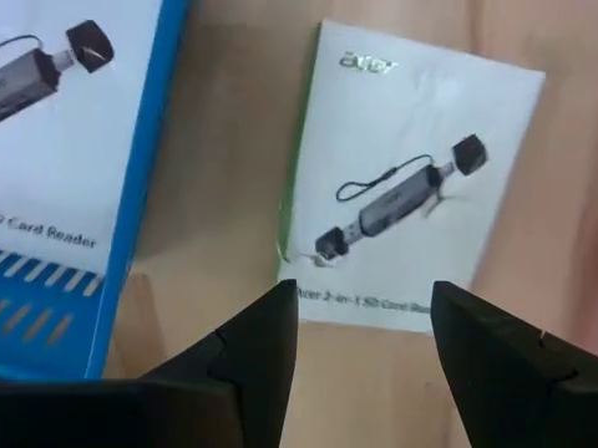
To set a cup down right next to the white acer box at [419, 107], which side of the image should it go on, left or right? Right
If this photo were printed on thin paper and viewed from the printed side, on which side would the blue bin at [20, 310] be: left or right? Left
